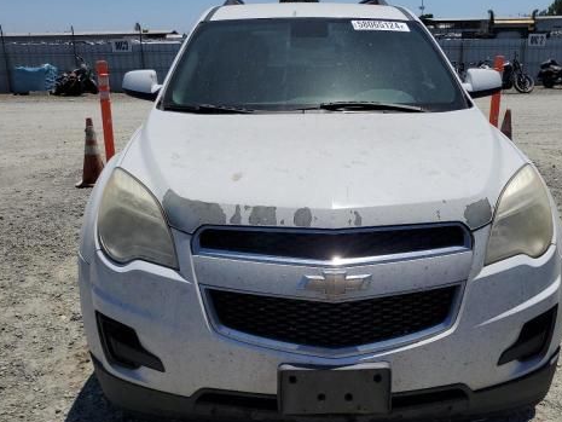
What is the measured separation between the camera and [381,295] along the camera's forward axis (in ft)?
5.93

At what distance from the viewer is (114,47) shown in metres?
22.9

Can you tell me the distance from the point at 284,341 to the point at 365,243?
1.35 ft

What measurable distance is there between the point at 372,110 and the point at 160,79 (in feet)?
65.0

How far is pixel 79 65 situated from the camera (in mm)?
21684

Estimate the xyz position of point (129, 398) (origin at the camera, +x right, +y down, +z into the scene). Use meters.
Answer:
(-0.53, 0.66, 2.03)

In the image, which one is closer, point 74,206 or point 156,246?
point 156,246

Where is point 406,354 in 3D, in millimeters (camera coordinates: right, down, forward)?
(405, 463, 1829)

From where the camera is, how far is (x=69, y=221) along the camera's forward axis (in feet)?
17.1

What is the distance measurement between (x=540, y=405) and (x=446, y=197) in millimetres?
1245

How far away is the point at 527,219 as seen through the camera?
2.04 meters

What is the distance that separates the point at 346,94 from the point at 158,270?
1.55 meters

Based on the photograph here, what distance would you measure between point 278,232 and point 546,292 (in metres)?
0.97

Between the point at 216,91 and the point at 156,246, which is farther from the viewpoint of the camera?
the point at 216,91

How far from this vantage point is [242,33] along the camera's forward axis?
340 centimetres

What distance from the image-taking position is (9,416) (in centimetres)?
250

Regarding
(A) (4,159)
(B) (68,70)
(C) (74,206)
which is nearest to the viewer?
(C) (74,206)

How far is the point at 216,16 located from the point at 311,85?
976 mm

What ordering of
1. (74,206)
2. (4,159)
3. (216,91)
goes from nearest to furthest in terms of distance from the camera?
(216,91)
(74,206)
(4,159)

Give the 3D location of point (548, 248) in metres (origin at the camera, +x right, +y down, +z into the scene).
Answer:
(0.96, 0.13, 2.04)

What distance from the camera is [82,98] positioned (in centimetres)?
2000

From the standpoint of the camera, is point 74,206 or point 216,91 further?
point 74,206

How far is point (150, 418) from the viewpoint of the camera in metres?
2.08
